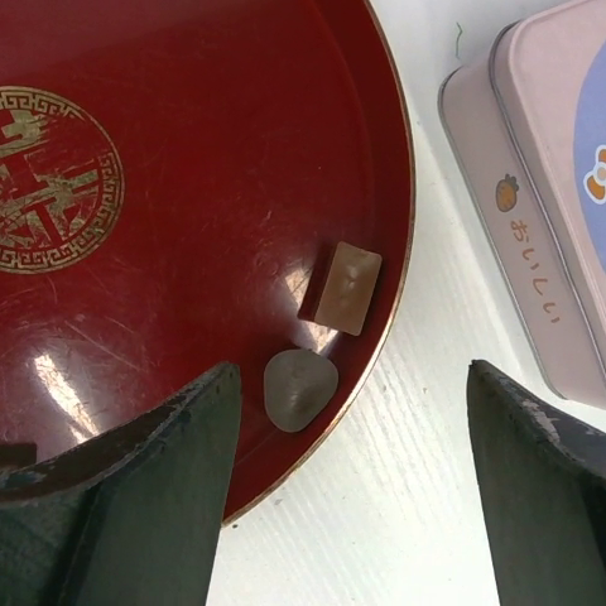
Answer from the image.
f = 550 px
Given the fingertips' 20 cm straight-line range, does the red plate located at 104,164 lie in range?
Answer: yes
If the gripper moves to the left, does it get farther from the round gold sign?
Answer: no
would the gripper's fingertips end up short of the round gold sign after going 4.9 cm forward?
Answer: yes
